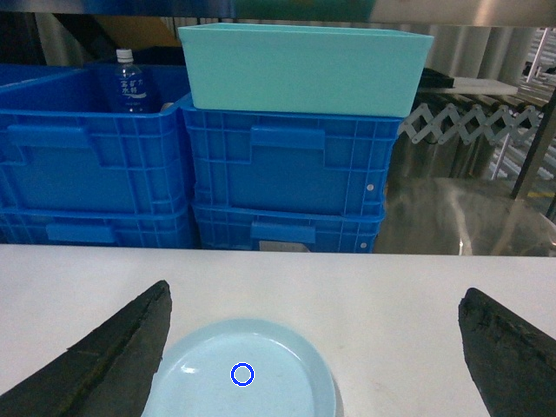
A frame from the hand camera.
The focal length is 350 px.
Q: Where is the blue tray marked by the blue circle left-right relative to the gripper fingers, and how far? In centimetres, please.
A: 5.1 cm left
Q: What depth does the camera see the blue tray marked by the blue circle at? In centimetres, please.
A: approx. 35.5 cm
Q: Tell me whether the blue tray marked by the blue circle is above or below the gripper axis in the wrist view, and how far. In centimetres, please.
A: 24.7 cm down
